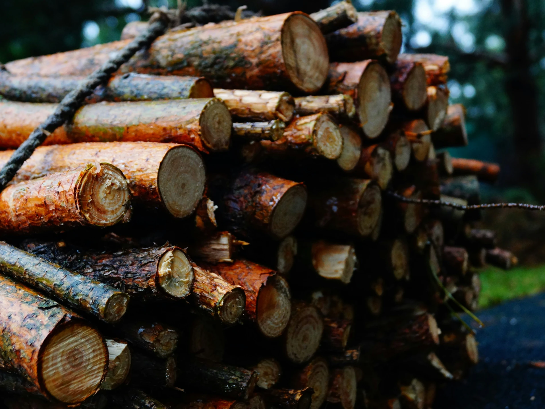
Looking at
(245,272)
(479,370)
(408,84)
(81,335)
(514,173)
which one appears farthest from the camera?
(514,173)

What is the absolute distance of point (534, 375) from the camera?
10.7ft

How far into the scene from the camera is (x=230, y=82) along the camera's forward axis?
2532 millimetres

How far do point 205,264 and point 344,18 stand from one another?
144 centimetres

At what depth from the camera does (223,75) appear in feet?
8.33

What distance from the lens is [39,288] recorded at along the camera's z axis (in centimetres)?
181

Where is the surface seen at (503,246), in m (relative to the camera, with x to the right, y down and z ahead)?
(3.65, 0.66, 7.90)

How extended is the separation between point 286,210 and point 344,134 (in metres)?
0.51

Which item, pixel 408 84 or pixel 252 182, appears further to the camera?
pixel 408 84

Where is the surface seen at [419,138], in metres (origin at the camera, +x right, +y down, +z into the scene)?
(0.88, -0.39, 2.99)

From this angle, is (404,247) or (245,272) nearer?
(245,272)

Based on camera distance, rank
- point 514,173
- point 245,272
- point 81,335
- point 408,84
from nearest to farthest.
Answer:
point 81,335 < point 245,272 < point 408,84 < point 514,173

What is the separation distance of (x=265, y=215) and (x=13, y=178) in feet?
3.96

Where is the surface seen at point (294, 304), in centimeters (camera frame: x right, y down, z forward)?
(10, 46, 233)

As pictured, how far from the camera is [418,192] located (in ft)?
9.95

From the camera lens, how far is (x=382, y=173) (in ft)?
8.81

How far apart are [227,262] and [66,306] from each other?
0.65 metres

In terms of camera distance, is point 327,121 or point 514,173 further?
point 514,173

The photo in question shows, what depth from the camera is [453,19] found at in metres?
9.03

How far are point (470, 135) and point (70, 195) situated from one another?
40.1ft

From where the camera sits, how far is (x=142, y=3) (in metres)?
7.30

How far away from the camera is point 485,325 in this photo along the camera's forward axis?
4.77 m

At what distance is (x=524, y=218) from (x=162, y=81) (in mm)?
7345
